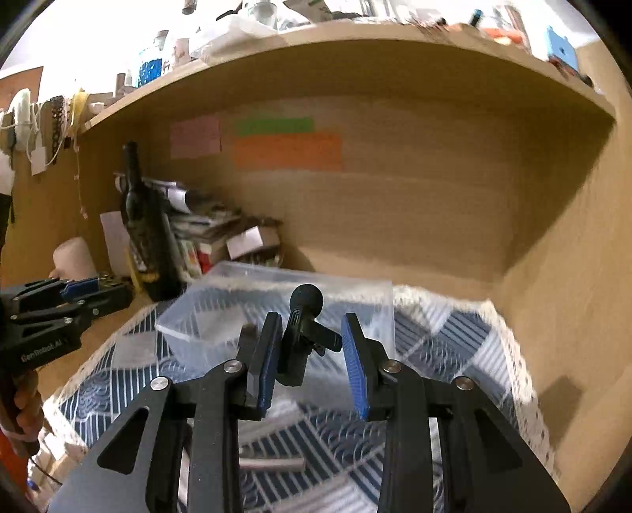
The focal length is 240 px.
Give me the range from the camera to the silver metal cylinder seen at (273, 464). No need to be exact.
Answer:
~16 cm.
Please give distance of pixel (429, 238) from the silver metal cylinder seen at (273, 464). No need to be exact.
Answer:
~38 cm.
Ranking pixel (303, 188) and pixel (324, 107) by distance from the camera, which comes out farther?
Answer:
Pixel (303, 188).
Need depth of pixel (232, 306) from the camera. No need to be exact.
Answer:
~37 cm.
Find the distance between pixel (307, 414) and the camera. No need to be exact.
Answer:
~21 cm.
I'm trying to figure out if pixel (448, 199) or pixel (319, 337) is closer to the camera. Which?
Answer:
Pixel (319, 337).
